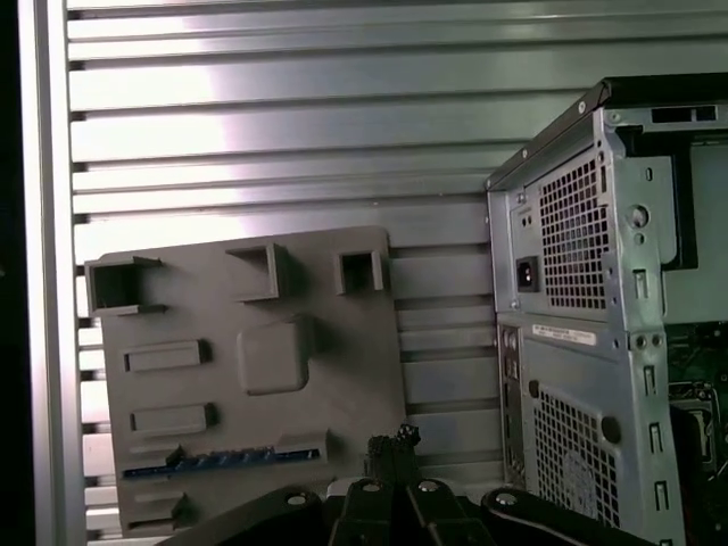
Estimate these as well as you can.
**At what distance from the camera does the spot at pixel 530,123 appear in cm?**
That's 35.1 cm.

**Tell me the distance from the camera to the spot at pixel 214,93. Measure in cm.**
About 34.6 cm from the camera.

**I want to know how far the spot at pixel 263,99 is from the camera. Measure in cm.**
I'd say 34.6 cm.

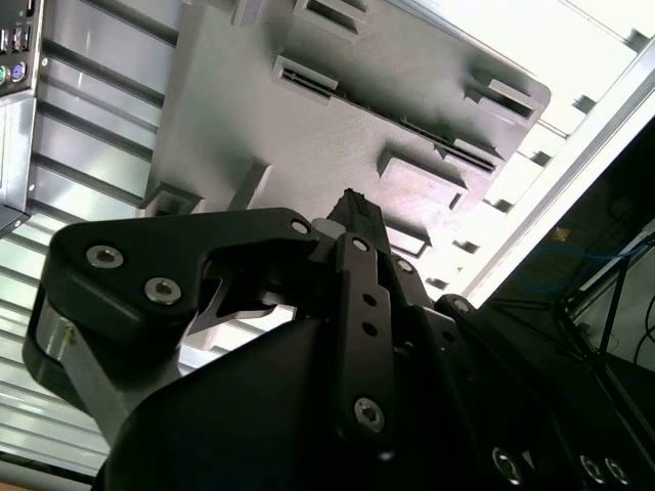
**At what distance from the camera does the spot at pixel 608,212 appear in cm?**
That's 110.8 cm.

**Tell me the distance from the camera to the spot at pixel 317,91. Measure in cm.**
About 22.2 cm from the camera.

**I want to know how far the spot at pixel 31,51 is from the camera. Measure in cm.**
I'd say 23.0 cm.

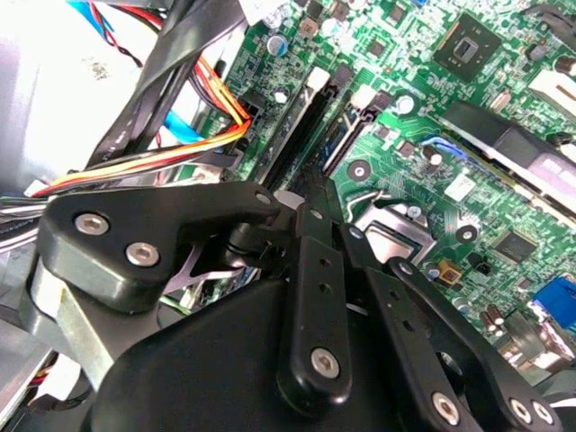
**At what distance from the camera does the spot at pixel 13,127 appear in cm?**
That's 19.6 cm.

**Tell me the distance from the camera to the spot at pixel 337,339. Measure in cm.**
About 7.2 cm from the camera.

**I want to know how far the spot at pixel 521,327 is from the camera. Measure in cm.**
I'd say 22.3 cm.

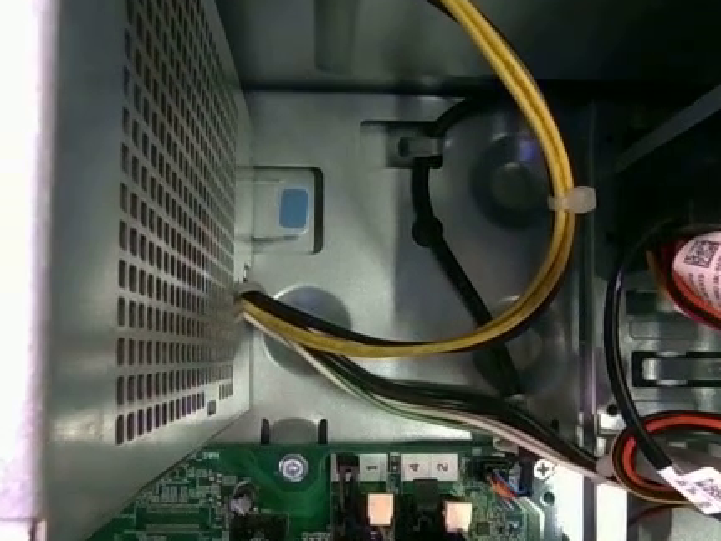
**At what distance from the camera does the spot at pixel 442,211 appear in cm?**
That's 21.0 cm.

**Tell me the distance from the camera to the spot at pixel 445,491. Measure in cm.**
About 18.9 cm from the camera.

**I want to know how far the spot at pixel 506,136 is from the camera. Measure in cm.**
I'd say 21.4 cm.

